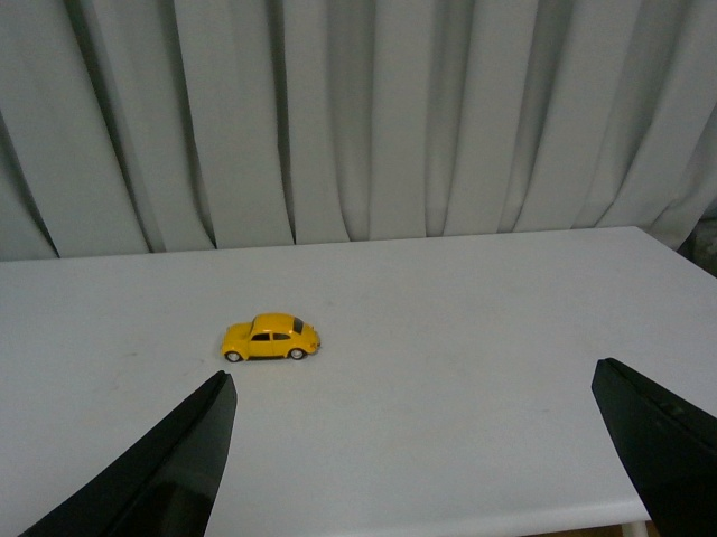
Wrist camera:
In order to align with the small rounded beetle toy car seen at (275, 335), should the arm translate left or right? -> Left, no doubt.
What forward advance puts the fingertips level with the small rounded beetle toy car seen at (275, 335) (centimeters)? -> Around 29.5 centimeters forward.
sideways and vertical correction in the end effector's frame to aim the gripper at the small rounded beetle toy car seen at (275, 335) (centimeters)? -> Go 9.7 centimeters left and 21.9 centimeters down.
